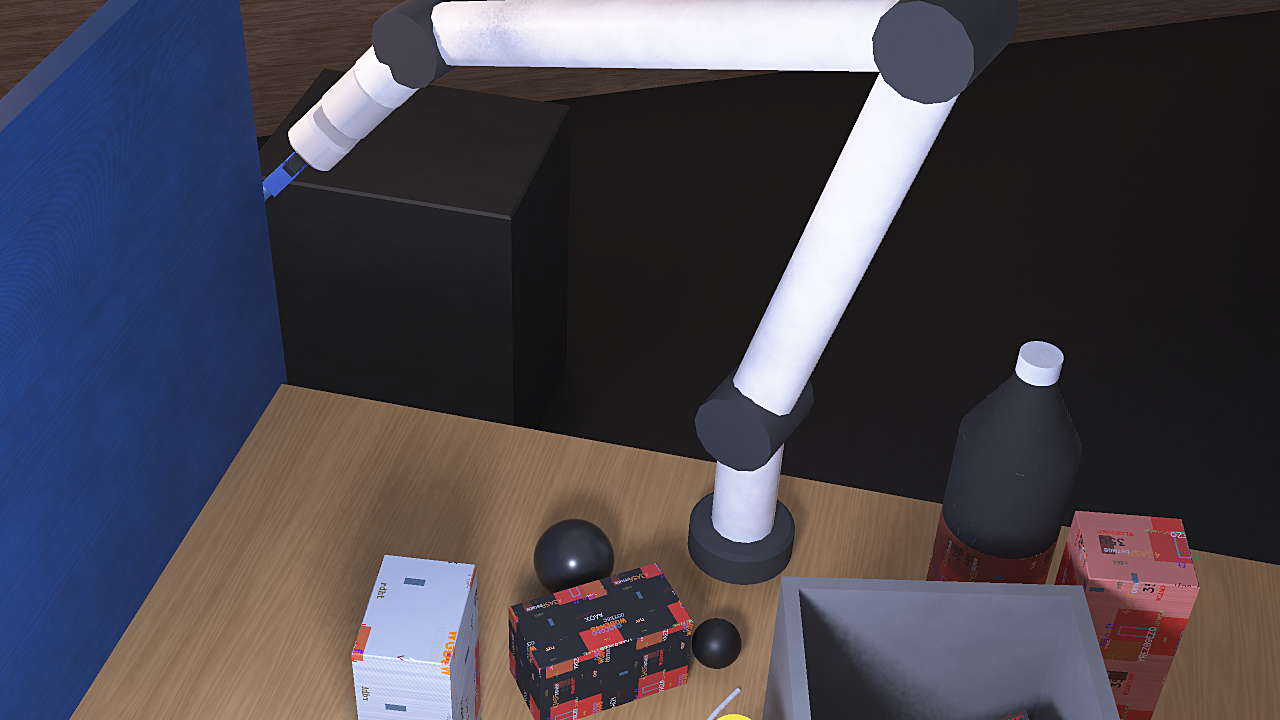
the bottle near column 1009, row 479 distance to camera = 1.14 metres
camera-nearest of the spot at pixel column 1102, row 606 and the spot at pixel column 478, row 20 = the spot at pixel column 1102, row 606
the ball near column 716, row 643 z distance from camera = 1.27 metres
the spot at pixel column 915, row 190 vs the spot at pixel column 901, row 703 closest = the spot at pixel column 901, row 703
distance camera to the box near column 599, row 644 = 1.21 metres
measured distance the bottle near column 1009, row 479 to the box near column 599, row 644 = 0.32 metres
